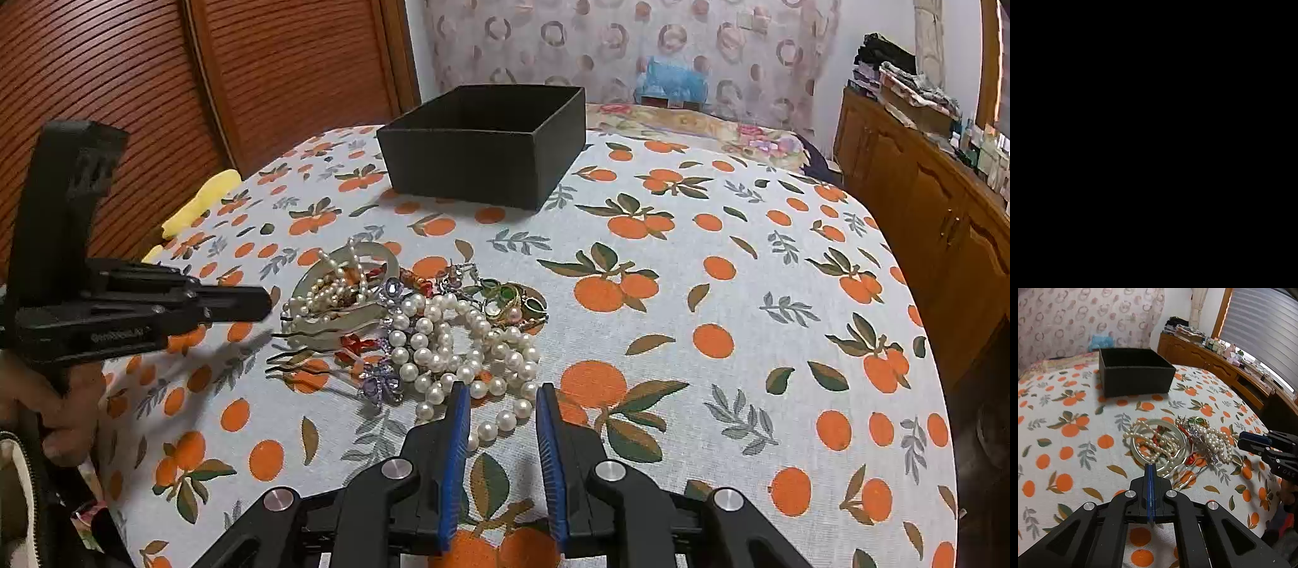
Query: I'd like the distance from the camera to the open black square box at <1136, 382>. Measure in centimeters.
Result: 21.4 cm
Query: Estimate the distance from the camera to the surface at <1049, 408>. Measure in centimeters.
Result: 16.5 cm
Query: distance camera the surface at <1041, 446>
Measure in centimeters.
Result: 12.1 cm
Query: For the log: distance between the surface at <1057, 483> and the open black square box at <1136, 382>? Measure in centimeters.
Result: 19.0 cm
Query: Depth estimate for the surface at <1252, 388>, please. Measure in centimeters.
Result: 108.2 cm
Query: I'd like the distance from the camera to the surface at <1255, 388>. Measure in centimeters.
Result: 104.8 cm
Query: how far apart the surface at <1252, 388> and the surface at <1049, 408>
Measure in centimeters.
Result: 153.3 cm
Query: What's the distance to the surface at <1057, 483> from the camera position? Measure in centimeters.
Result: 10.2 cm
